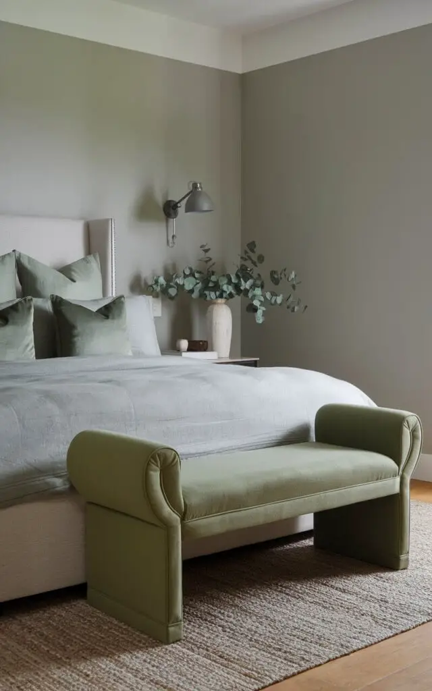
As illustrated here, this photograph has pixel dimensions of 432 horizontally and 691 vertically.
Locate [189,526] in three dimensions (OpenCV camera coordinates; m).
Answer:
(-0.08, 0.52, 2.49)

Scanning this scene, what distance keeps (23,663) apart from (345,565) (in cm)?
135

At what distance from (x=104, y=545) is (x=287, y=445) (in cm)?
94

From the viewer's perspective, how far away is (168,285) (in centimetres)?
522

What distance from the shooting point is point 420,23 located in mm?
4738

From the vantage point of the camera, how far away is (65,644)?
2477 millimetres

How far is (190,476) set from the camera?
2.64 metres

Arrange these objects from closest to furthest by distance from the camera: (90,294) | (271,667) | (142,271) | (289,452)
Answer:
(271,667) → (289,452) → (90,294) → (142,271)

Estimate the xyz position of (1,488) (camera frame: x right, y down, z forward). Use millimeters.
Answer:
(-645, 430, 2598)

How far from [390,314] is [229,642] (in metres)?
2.81

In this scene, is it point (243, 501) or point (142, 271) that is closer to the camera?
point (243, 501)

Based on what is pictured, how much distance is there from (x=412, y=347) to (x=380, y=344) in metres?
0.23

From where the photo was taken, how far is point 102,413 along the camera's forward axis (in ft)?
9.52

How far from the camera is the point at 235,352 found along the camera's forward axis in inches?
231

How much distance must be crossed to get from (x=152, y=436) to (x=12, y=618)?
74 cm

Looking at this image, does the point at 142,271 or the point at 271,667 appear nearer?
the point at 271,667

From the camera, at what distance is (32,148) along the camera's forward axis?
4781mm

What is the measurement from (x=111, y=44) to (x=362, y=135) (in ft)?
5.13

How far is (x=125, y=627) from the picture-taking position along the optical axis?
8.55 feet

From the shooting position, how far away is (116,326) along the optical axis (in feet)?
13.4

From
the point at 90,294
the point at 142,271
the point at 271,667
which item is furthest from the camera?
the point at 142,271

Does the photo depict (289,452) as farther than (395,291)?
No

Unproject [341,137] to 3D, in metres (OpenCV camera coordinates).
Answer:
(0.75, -1.25, 5.17)
